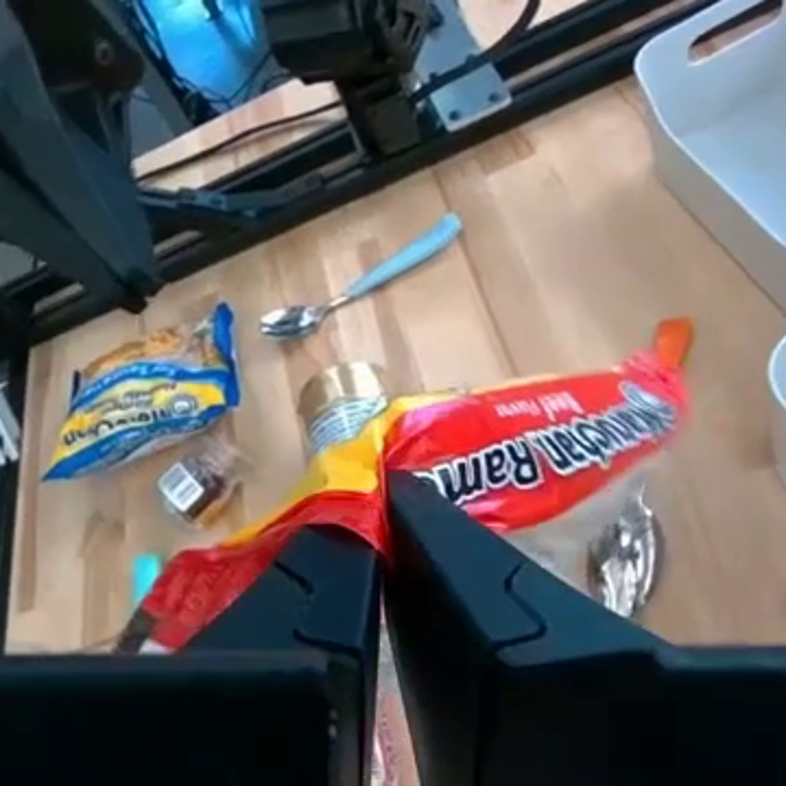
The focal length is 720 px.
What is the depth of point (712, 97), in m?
0.434
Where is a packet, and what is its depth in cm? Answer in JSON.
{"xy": [156, 389], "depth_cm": 48.7}
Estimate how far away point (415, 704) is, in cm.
8.6
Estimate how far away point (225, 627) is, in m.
0.062
